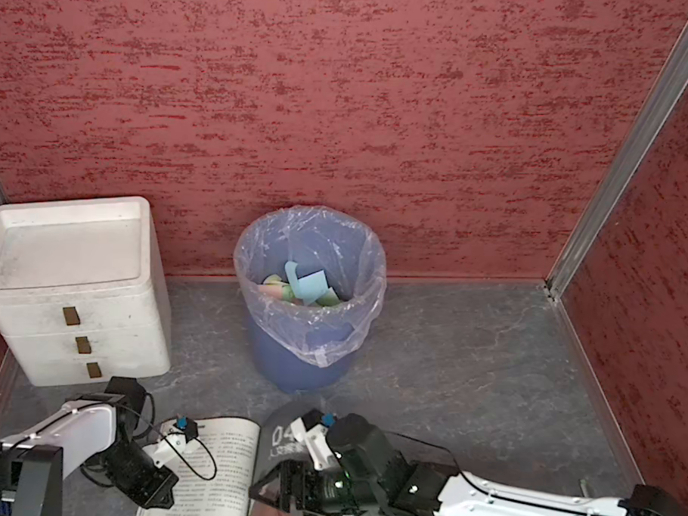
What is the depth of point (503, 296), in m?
1.21
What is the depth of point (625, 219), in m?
1.05
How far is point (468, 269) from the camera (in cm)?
126.1
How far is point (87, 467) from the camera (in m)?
0.75
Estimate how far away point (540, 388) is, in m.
1.06
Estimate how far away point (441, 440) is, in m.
0.99
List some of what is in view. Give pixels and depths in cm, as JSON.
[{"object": "clear plastic bin liner", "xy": [338, 249], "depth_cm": 99.2}, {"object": "white three-drawer cabinet", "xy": [79, 287], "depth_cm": 87.6}]
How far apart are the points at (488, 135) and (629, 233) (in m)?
0.34
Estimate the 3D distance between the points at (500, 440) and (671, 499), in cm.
52.9
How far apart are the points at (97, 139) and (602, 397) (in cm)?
110.3
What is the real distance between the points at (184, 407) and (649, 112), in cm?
96.6
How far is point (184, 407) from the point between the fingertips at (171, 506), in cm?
19.5
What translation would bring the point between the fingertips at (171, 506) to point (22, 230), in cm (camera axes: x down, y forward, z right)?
-46.6, 7.6, -27.8
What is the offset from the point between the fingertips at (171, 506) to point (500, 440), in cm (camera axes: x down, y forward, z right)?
-8.9, 9.2, 57.7
